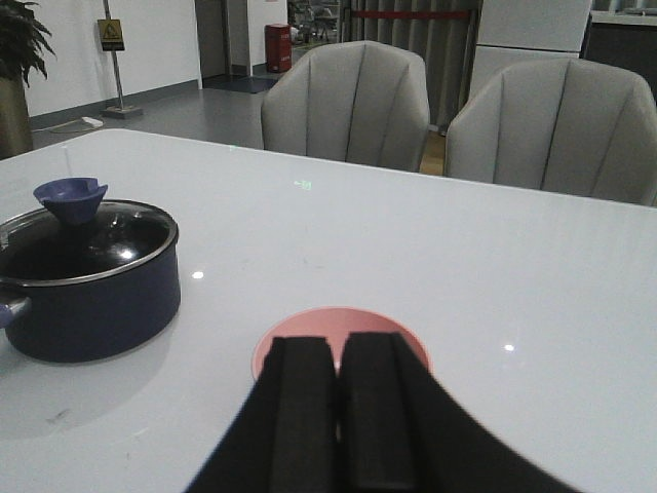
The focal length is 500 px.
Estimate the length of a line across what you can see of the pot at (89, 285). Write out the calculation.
Physical size ≈ 16.6 cm
Opposite edges: (90, 179), (90, 359)
Size in the image = 359 - 179 = 180 px
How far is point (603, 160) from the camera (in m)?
1.119
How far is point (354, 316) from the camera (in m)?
0.438
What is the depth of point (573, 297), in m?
0.564
